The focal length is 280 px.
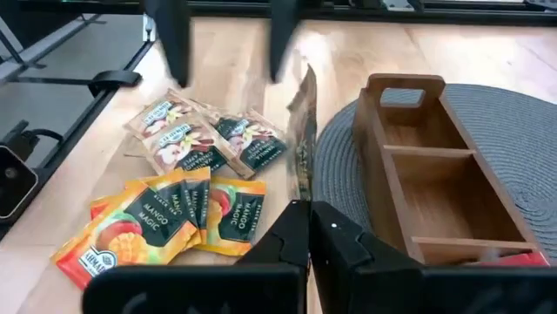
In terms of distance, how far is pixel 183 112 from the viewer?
0.941 ft

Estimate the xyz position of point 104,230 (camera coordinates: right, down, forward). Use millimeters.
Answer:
(-124, 51, 199)

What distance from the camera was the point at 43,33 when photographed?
215.4cm

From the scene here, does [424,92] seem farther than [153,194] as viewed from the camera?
Yes

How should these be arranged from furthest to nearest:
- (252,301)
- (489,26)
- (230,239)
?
1. (489,26)
2. (230,239)
3. (252,301)

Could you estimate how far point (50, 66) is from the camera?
193.2 centimetres

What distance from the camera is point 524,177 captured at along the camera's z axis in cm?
26.3

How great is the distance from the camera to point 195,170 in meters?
0.237

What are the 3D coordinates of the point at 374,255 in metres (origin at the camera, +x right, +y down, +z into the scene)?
(0.021, 0.022, 0.063)

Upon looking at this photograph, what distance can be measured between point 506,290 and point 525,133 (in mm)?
361

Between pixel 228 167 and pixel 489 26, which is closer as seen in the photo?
pixel 228 167

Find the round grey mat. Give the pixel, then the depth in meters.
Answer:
(513,148), 0.289 meters

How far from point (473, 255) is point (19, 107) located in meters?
2.182

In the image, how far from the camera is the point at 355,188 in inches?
9.76

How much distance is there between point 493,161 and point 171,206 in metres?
0.299

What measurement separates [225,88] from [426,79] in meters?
0.226

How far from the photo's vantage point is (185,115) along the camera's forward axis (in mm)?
280

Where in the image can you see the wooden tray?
(435, 174)

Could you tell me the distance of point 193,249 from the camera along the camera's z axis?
0.680ft

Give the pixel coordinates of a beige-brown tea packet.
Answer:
(302, 131)
